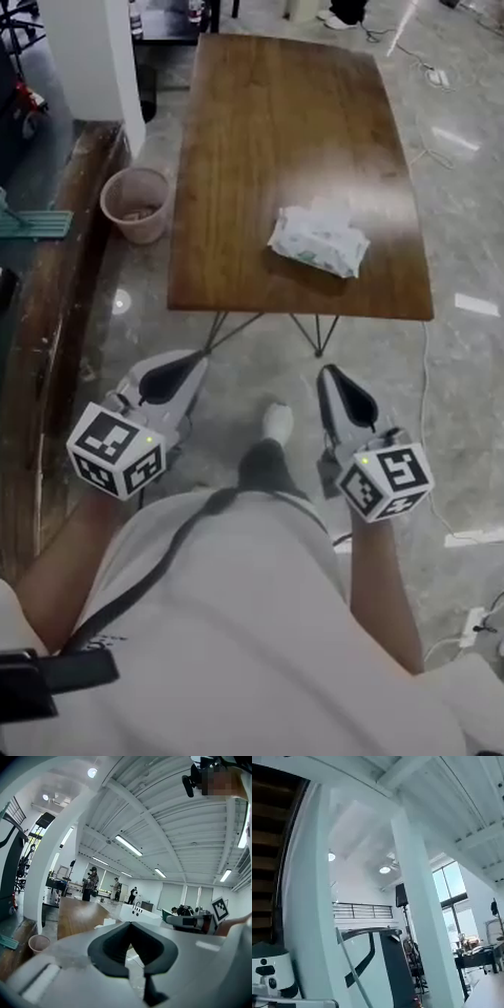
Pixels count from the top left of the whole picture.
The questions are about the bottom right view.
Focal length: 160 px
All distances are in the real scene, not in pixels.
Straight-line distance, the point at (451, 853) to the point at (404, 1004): 8.7 feet.
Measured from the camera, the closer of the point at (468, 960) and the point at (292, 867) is the point at (468, 960).
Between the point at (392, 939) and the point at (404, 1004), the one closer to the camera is the point at (404, 1004).
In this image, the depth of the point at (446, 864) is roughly 23.2 feet.
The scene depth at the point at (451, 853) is 9.3 feet.
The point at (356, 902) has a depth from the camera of 25.3 feet.
